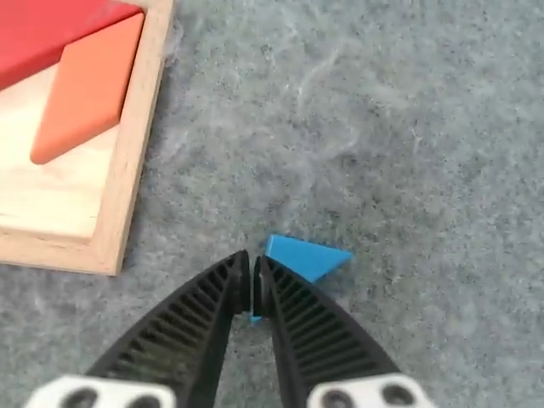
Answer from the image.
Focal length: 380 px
**Could you figure out which of point (434, 93) and point (267, 396) is farther away?**
point (434, 93)

**I'd like to know the distance between point (267, 396) and the small light blue triangle at (310, 255). Say it as you would aloud.**
five centimetres

**Quick one: depth of the small light blue triangle at (310, 255)? Say it as you would aloud.**
fifteen centimetres

**I'd like the distance from the camera to point (232, 189). Say it as you would aloud.**
sixteen centimetres

**Say whether point (141, 365) sits closer to the lens than point (42, 381) does. Yes or no?**
yes

